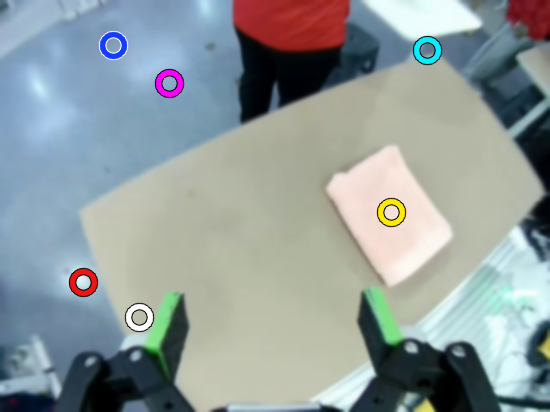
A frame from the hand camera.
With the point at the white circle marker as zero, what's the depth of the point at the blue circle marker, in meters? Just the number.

1.38

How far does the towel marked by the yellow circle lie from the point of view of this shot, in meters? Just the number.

0.61

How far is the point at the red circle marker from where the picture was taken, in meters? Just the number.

1.36

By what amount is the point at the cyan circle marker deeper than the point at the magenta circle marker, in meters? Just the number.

0.34

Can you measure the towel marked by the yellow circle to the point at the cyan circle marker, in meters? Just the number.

2.31

